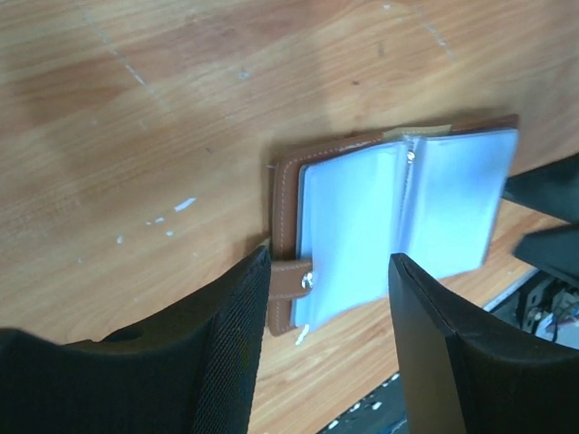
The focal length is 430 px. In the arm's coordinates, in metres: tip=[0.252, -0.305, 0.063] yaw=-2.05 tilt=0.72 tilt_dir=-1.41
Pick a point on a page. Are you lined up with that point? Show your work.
Page: pixel (351, 199)
Where the gripper would land if lowered straight down: (266, 203)
Gap right in the image: about 0.039 m
Gap up in the image: about -0.006 m
Image right, in the arm's axes = (cos(yaw), sin(yaw)) = (cos(-2.05), sin(-2.05)) = (-0.461, -0.887)
Image up, in the arm's axes = (-sin(yaw), cos(yaw)) = (0.887, -0.461)
Move = gap right * image right + gap up * image up = 0.039 * (-0.461, -0.887) + (-0.006) * (0.887, -0.461) = (-0.023, -0.032) m
New position = tip + move = (0.252, -0.305) + (-0.023, -0.032) = (0.229, -0.337) m
Length of the move = sqrt((-0.023)^2 + (-0.032)^2) = 0.039 m
Lined up (within 0.02 m)? 0.039 >= 0.02, so no
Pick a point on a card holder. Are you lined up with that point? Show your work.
Card holder: pixel (293, 277)
Where the gripper would land if lowered straight down: (266, 203)
Gap right in the image: about 0.007 m
Gap up in the image: about -0.037 m
Image right, in the arm's axes = (cos(yaw), sin(yaw)) = (cos(-2.05), sin(-2.05)) = (-0.461, -0.887)
Image up, in the arm's axes = (-sin(yaw), cos(yaw)) = (0.887, -0.461)
Move = gap right * image right + gap up * image up = 0.007 * (-0.461, -0.887) + (-0.037) * (0.887, -0.461) = (-0.036, 0.011) m
New position = tip + move = (0.252, -0.305) + (-0.036, 0.011) = (0.216, -0.294) m
Length of the move = sqrt((-0.036)^2 + 0.011^2) = 0.038 m
Lined up (within 0.02 m)? 0.038 >= 0.02, so no
